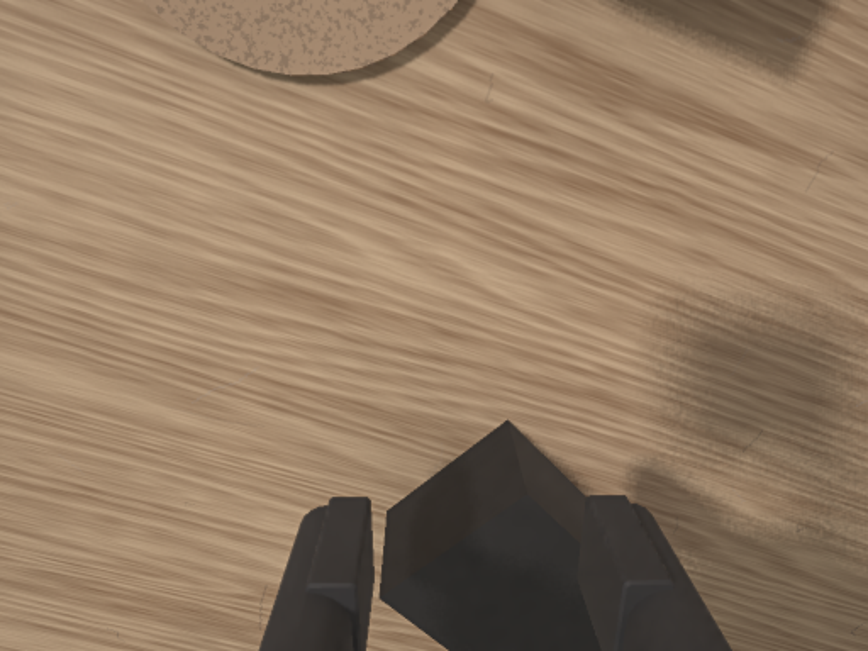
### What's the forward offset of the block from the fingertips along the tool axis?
1.5 cm

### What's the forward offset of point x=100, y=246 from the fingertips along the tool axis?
4.3 cm

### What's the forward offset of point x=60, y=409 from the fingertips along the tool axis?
4.6 cm

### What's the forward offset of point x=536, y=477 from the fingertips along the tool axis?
2.8 cm

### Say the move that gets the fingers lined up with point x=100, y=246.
9.2 cm left; 5.4 cm up

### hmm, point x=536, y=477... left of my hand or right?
right

